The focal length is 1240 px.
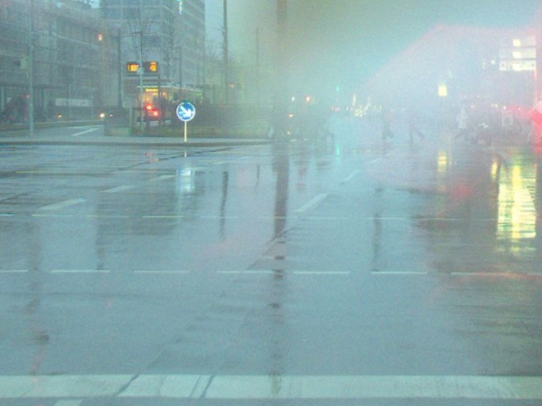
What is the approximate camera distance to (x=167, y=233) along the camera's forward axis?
42.9m

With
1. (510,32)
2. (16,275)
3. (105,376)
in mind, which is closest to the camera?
(105,376)

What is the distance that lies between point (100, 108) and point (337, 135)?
9549 mm

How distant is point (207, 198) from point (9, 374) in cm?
3586

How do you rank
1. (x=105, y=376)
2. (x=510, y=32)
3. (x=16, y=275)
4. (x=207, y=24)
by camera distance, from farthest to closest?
(x=510, y=32)
(x=207, y=24)
(x=16, y=275)
(x=105, y=376)

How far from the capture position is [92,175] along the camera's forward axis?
4254 centimetres

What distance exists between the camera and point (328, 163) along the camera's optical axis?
4703 cm

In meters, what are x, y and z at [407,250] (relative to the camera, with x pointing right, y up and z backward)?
(6.56, -2.21, -59.90)

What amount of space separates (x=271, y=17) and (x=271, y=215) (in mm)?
6492

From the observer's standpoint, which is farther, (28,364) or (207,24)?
(207,24)

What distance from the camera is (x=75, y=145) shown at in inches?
1678

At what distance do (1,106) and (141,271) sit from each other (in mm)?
41901

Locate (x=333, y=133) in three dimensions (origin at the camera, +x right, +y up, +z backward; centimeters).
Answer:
(236, 252, -4737)

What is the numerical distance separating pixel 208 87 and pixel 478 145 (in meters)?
20.4

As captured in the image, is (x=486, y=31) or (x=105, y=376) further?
(x=486, y=31)

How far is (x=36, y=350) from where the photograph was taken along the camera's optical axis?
8.02m

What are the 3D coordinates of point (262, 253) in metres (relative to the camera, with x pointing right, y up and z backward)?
(-0.26, -1.61, -42.92)

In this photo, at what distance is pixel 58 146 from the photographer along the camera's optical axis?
140ft

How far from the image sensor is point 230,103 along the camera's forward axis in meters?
42.9

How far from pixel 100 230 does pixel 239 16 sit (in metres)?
8.26

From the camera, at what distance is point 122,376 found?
705 cm

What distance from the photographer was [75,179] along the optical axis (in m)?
42.4
